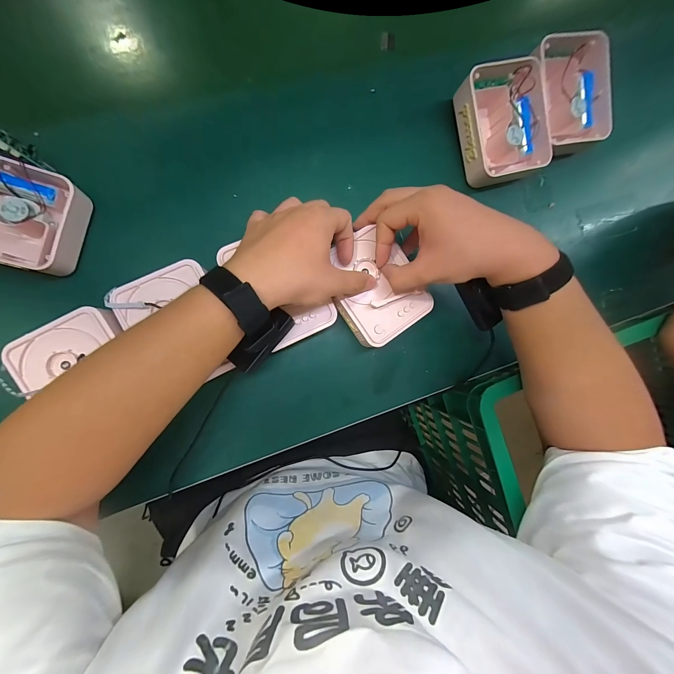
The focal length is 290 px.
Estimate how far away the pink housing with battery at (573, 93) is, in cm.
39.0
